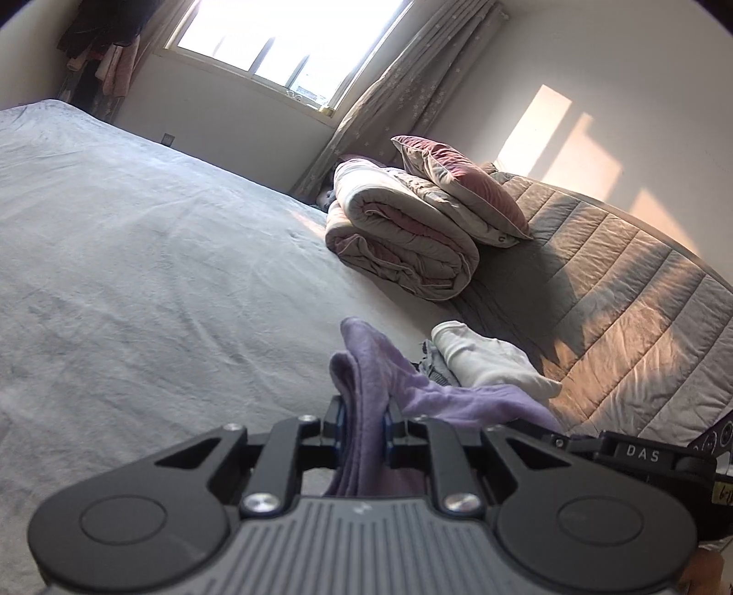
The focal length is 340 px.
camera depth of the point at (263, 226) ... 3.0 feet
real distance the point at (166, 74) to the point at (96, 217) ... 6.9 feet
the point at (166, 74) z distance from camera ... 5.3 feet
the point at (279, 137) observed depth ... 7.0 feet
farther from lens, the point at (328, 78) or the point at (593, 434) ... The point at (328, 78)
